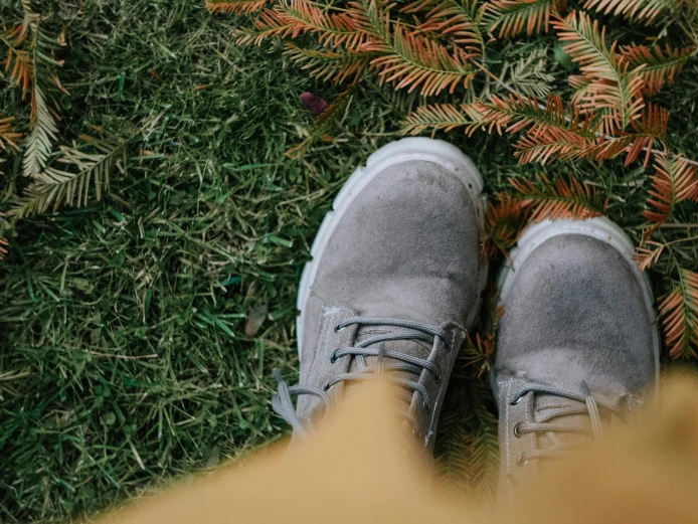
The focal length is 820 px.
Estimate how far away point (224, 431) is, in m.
0.534
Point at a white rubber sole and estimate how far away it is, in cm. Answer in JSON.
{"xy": [370, 173], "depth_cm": 52.5}
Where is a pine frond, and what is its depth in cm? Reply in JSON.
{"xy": [38, 83], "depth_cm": 51.3}
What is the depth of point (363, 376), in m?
0.479
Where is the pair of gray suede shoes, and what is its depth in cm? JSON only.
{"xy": [433, 301], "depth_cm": 51.0}
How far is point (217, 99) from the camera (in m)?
0.528
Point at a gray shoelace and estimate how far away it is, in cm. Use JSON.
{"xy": [368, 371], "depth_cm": 48.3}
